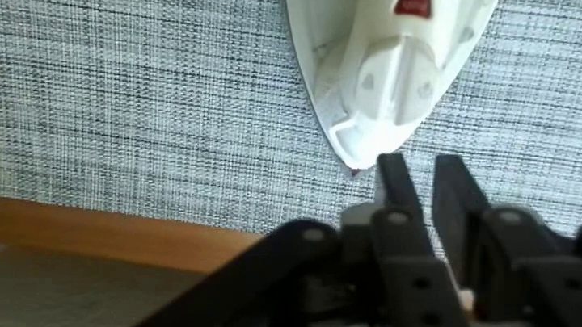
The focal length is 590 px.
Query: What depth does the camera see the spot at pixel <512, 105> at in inches? A rough figure will do. Reply in plain English.
Result: 13 inches or so.
Query: What depth does the camera see the spot at pixel <158, 301> at in inches? A rough figure will do. Reply in plain English.
Result: 16 inches or so.
Query: What depth does the camera see the spot at pixel <189, 140> at in inches? A rough figure will do. Reply in plain English.
Result: 14 inches or so.
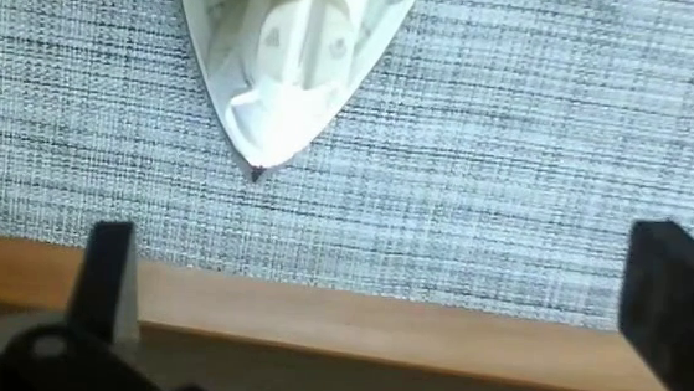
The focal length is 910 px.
Query: What depth does the camera see the spot at pixel <667, 158> at in inches? A rough figure will do. Reply in plain English.
Result: 17 inches or so.
Query: What depth does the camera see the spot at pixel <152, 103> at in inches? A rough figure will do. Reply in plain English.
Result: 15 inches or so.
Query: What depth does the camera see the spot at pixel <199, 211> at in inches? A rough figure will do. Reply in plain English.
Result: 16 inches or so.
